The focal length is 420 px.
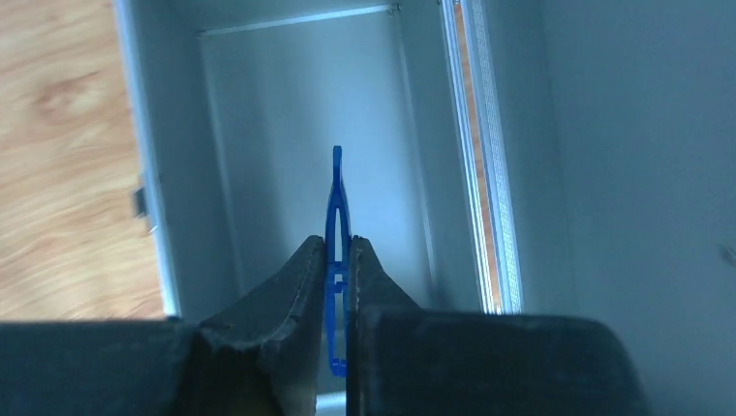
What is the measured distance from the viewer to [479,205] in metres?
0.20

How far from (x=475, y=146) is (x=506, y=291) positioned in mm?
71

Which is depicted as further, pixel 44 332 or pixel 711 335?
pixel 711 335

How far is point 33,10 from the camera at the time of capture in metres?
0.29

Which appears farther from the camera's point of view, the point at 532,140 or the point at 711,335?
the point at 532,140

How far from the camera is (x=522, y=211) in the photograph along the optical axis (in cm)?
20.3

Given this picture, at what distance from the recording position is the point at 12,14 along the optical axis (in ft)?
0.96

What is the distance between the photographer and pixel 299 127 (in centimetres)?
30.9

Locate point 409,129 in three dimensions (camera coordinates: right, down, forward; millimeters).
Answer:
(31, -59, 313)

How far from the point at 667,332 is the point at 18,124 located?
41.0cm

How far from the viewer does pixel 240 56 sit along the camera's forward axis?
30.2 cm

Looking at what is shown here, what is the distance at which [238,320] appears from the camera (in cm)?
7.5

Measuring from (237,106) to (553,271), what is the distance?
9.35 inches

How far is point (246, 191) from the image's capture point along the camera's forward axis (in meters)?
0.31

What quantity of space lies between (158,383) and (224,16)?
299 millimetres

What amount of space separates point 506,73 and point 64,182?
1.044 feet

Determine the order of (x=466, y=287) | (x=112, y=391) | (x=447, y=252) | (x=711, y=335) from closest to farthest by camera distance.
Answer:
(x=112, y=391) → (x=711, y=335) → (x=466, y=287) → (x=447, y=252)

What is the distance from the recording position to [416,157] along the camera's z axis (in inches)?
12.36

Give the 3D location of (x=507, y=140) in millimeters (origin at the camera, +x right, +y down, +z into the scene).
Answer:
(67, -32, 202)

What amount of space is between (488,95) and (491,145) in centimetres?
2.4

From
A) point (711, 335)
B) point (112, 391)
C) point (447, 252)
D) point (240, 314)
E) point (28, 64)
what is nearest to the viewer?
point (112, 391)

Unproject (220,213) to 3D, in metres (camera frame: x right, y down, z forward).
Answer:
(-0.106, 0.004, 0.293)

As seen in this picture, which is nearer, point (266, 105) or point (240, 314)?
point (240, 314)
